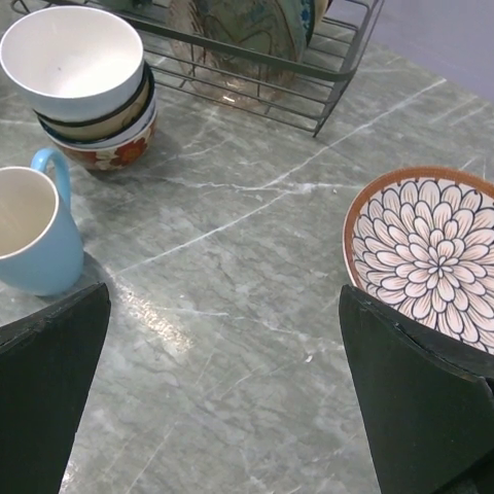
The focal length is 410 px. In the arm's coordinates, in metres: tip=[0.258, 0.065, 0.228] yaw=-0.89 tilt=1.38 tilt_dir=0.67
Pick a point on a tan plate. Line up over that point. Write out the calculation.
Tan plate: pixel (439, 244)
Where the gripper would land: (224, 392)
Error right in the picture ≈ 0.219 m
Error up in the picture ≈ 0.145 m
Picture right, in the arm's axes = (cos(yaw), sin(yaw)) = (cos(-0.89), sin(-0.89)) = (0.629, -0.777)
Picture up, in the arm's axes = (-sin(yaw), cos(yaw)) = (0.777, 0.629)
Move = error right × picture right + error up × picture up = 0.219 × (0.629, -0.777) + 0.145 × (0.777, 0.629) = (0.250, -0.079) m
Target = tip + move = (0.258, 0.065) + (0.250, -0.079) = (0.508, -0.014) m
Distance to move = √(0.250² + (-0.079)²) = 0.262 m
Lined up before moving (within 0.02 m)? 0.262 ≥ 0.02, so no
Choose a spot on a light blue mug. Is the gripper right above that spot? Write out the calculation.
Light blue mug: pixel (9, 221)
Where the gripper would land: (224, 392)
Error right in the picture ≈ -0.188 m
Error up in the picture ≈ 0.130 m
Picture right, in the arm's axes = (cos(yaw), sin(yaw)) = (cos(-0.89), sin(-0.89)) = (0.629, -0.777)
Picture up, in the arm's axes = (-sin(yaw), cos(yaw)) = (0.777, 0.629)
Move = error right × picture right + error up × picture up = -0.188 × (0.629, -0.777) + 0.130 × (0.777, 0.629) = (-0.017, 0.228) m
Target = tip + move = (0.258, 0.065) + (-0.017, 0.228) = (0.241, 0.293) m
Distance to move = √((-0.017)² + 0.228²) = 0.229 m
Lined up (within 0.02 m)? 0.229 ≥ 0.02, so no
